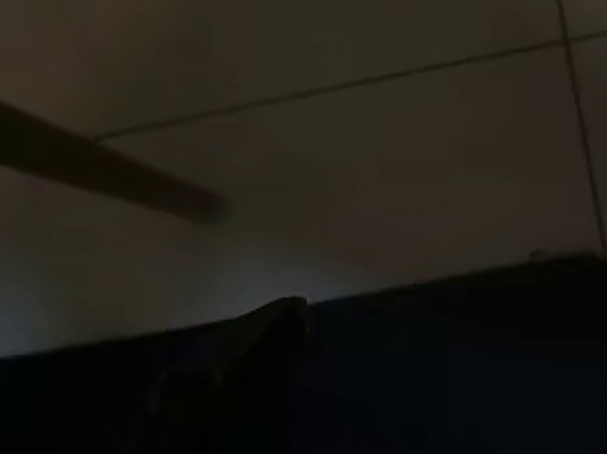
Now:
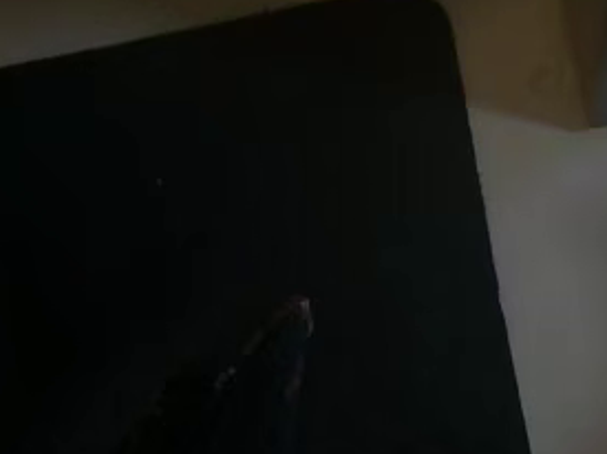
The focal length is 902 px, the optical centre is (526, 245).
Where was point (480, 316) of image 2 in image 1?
out of view
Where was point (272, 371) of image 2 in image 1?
on the gripper
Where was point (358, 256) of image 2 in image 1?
out of view
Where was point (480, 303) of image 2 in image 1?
out of view
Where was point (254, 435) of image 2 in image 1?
on the gripper
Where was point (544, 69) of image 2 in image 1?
out of view
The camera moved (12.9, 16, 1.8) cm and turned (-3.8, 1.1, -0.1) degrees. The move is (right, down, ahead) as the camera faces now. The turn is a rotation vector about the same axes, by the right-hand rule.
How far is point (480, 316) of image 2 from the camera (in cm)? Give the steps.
Same point in image 1: out of view, so can't triangulate
Depth by eye ≈ 64.8 cm
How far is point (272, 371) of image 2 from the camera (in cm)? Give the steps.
Same point in image 1: it moves with the camera, so can't triangulate
Depth by eye ≈ 9.7 cm
